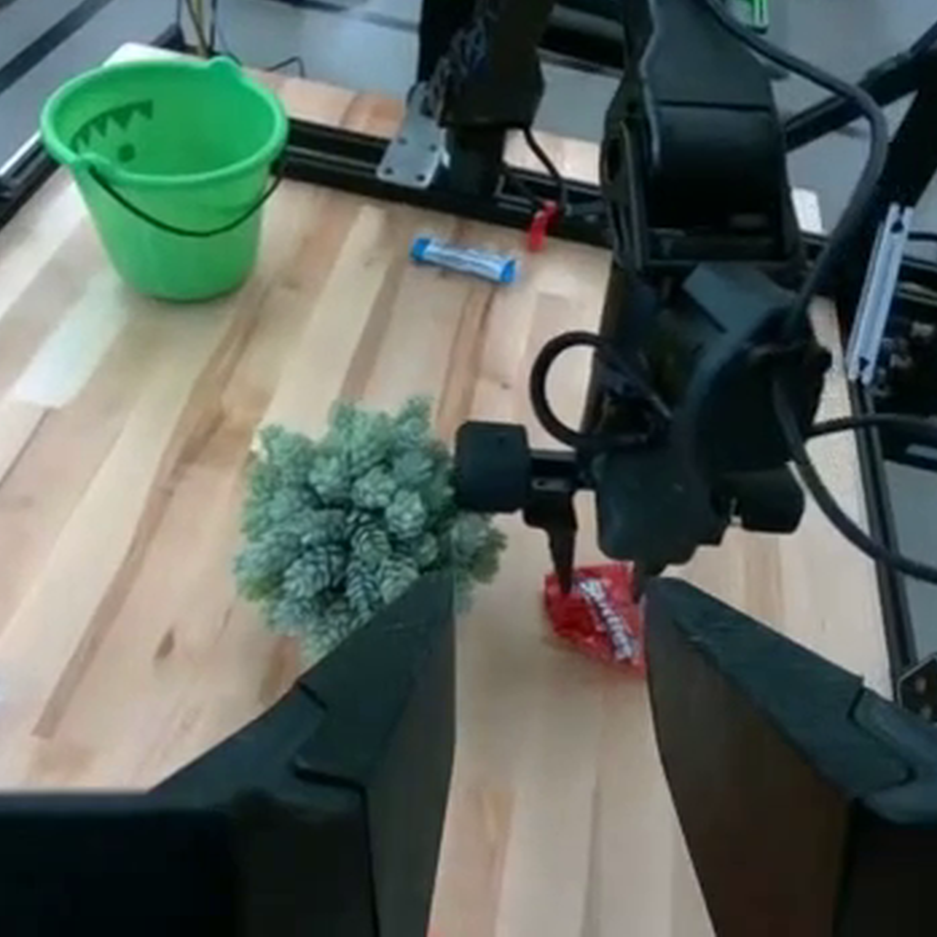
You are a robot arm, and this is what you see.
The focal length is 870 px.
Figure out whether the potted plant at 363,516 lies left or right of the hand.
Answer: Left
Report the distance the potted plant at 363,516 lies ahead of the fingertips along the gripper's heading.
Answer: About 11.9 inches
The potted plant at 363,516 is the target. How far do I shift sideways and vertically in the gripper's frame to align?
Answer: 2.6 inches left / 4.7 inches down
